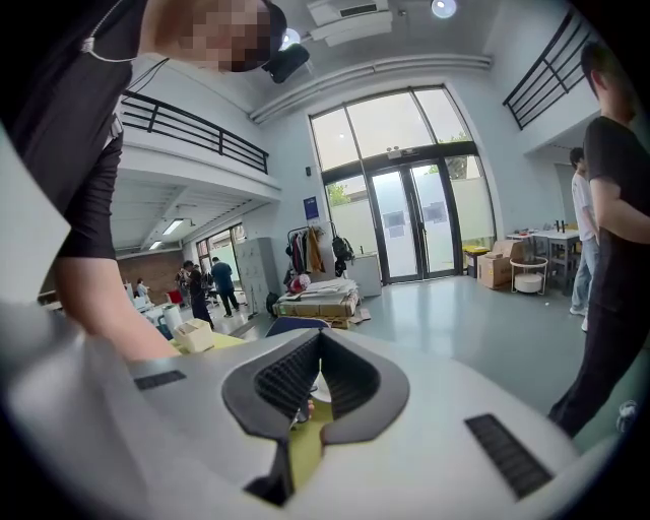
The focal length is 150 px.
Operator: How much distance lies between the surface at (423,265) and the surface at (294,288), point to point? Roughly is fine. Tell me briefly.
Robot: 2.6 metres
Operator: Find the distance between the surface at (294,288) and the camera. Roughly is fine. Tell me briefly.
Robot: Looks like 2.4 metres.
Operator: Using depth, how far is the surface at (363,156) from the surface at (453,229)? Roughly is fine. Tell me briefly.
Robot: Around 2.4 metres.
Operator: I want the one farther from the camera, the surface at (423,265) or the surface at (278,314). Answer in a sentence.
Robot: The surface at (423,265) is the farther one.
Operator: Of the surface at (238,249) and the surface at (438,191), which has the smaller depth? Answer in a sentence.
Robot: The nearer one is the surface at (438,191).
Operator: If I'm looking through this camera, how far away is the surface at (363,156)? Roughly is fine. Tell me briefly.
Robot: 3.0 metres, roughly.
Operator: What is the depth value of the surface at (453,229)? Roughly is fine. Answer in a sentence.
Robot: That's 2.5 metres.
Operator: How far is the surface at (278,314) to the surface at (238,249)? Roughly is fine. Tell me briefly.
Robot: Best guess: 2.2 metres.
